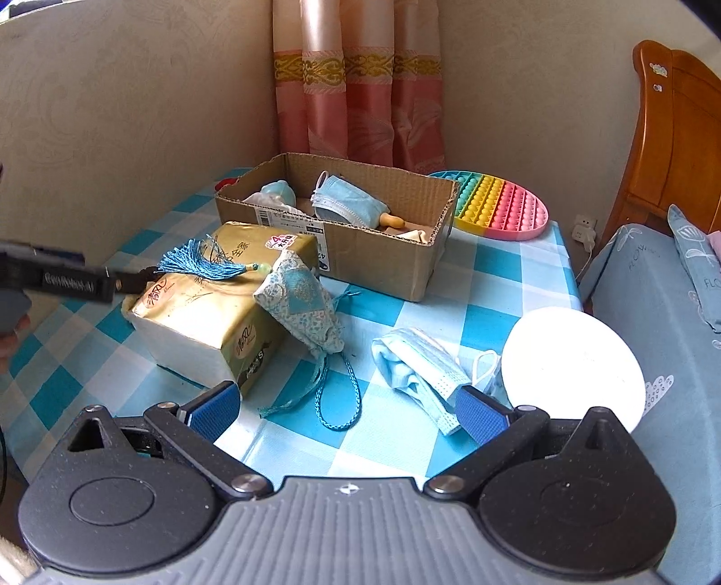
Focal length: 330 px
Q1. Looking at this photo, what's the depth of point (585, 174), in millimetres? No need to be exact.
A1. 856 mm

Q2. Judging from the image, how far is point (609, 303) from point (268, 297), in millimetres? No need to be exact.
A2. 945 mm

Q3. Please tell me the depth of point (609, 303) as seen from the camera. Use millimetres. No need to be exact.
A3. 735 mm

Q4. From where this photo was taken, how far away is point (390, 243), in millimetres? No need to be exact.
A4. 262 mm

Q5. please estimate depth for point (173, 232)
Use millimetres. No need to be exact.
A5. 406 mm

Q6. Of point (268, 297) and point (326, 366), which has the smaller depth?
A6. point (268, 297)

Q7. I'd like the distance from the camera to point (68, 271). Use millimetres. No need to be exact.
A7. 154 mm

